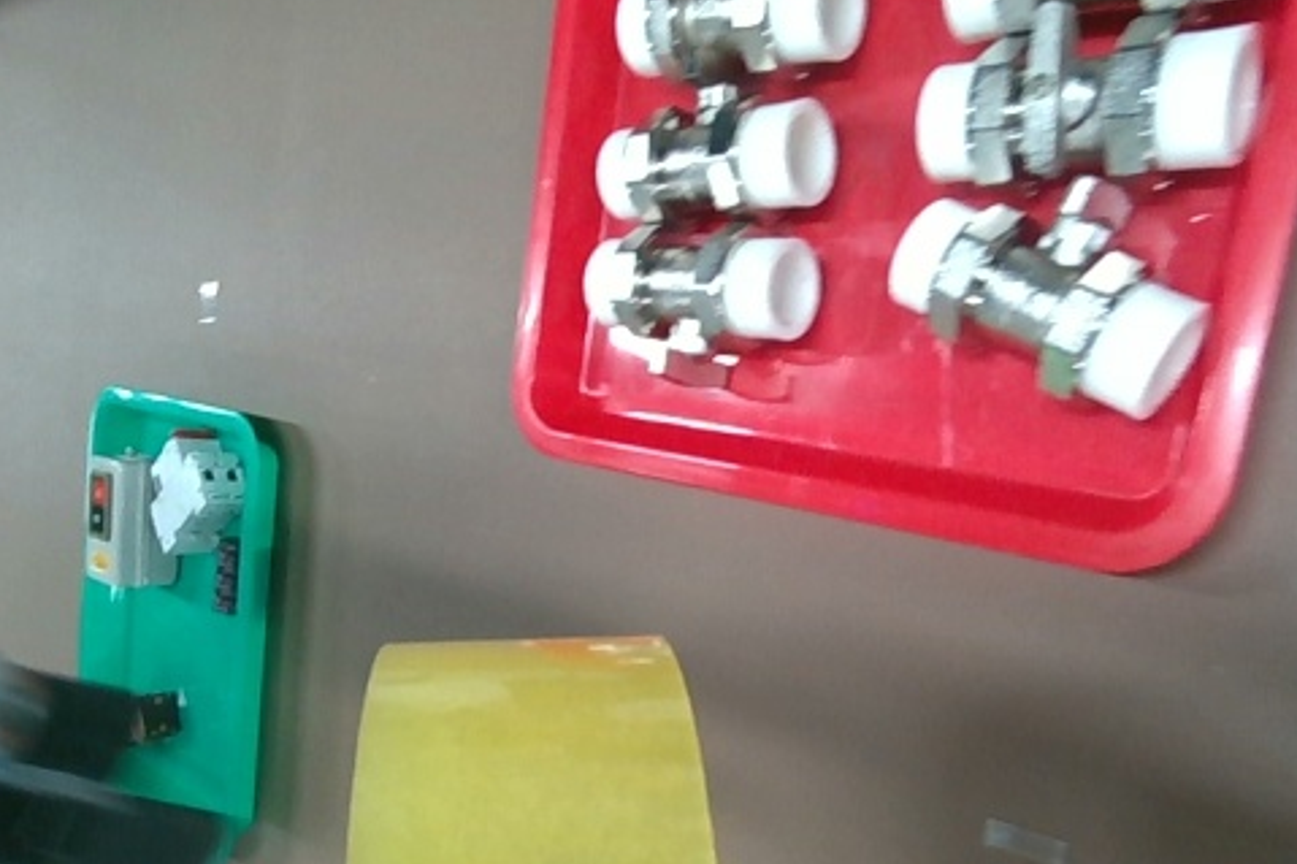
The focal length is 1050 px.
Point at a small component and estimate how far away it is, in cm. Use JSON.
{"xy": [1114, 334], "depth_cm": 33.1}
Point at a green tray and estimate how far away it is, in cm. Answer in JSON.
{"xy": [158, 637], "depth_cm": 85.2}
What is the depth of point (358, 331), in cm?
66.4
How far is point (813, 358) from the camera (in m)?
0.449
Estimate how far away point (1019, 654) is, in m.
0.402
